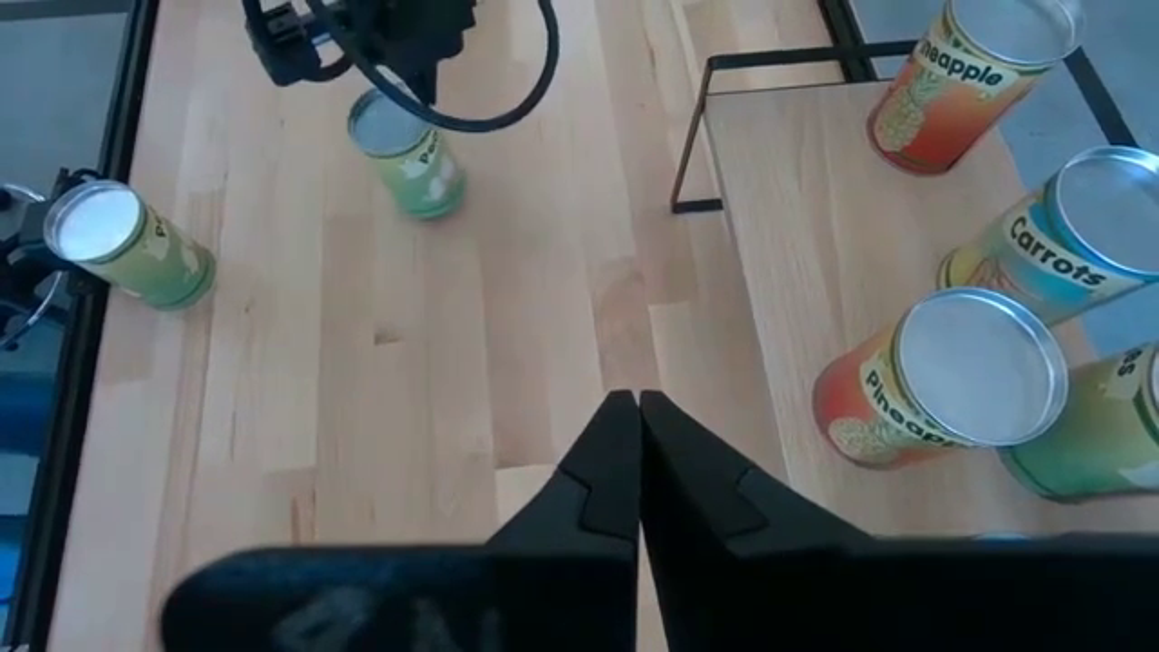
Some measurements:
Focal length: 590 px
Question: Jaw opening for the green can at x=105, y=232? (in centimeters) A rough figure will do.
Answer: 7 centimeters

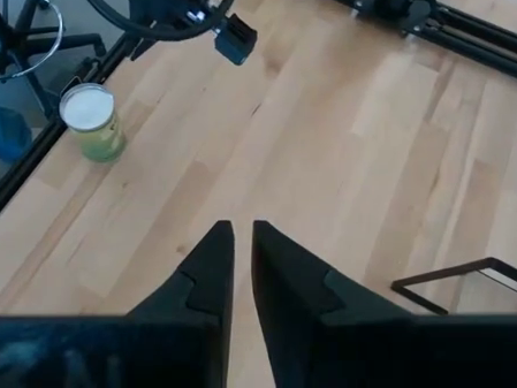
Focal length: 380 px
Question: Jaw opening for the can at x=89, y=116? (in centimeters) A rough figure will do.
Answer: 6 centimeters

